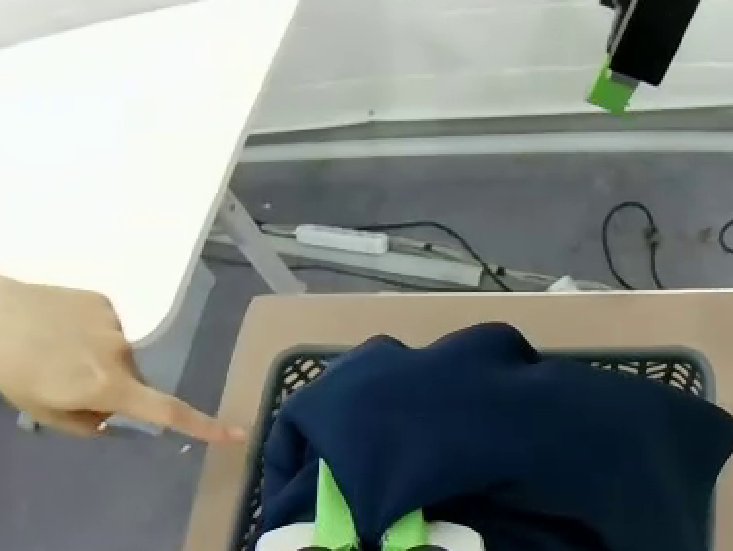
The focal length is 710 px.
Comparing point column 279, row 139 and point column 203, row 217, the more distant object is point column 279, row 139.
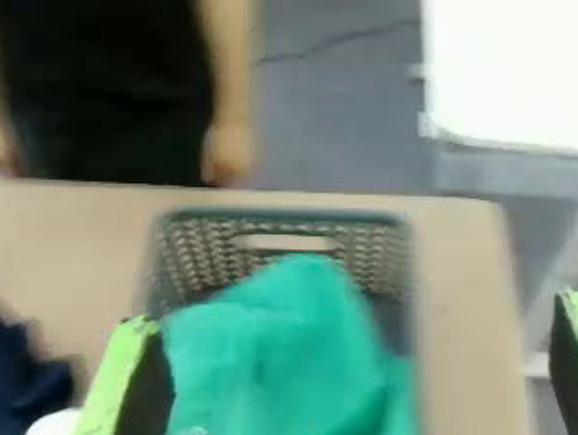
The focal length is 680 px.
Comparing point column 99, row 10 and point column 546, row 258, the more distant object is point column 546, row 258.
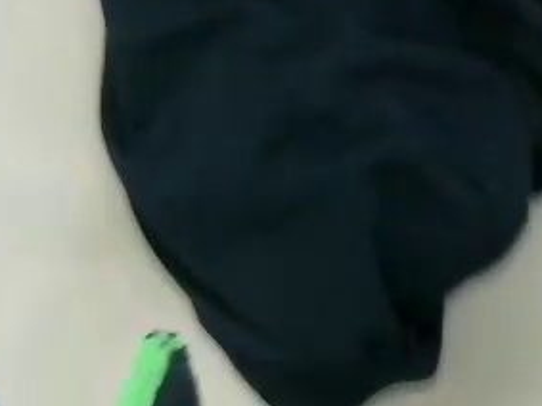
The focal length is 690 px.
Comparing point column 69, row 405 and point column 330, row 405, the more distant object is point column 69, row 405.
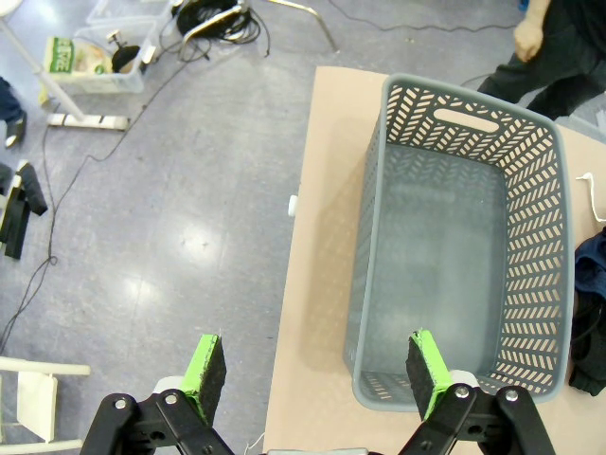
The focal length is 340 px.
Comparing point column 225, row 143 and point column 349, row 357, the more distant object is point column 225, row 143.
